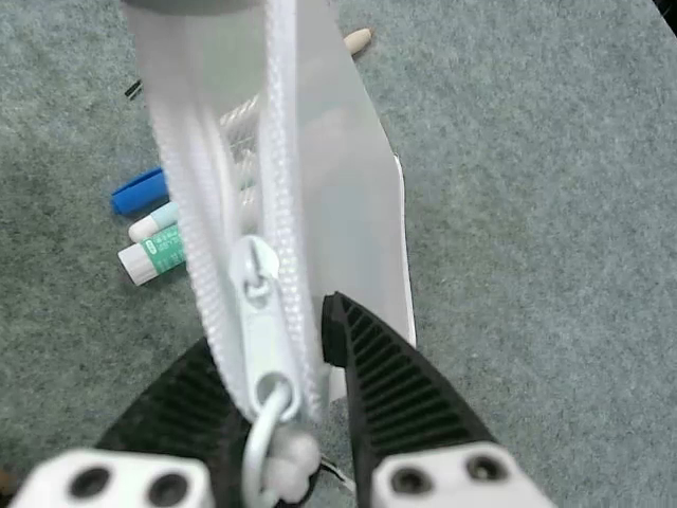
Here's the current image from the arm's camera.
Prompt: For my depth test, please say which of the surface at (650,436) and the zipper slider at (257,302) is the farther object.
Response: The surface at (650,436)

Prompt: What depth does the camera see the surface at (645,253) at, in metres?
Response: 0.356 m

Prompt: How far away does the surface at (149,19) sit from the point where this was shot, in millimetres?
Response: 95 mm

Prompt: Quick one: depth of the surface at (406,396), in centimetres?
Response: 9.4 cm

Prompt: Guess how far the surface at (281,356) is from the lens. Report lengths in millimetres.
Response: 97 mm

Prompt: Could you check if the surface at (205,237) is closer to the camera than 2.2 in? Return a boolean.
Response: False

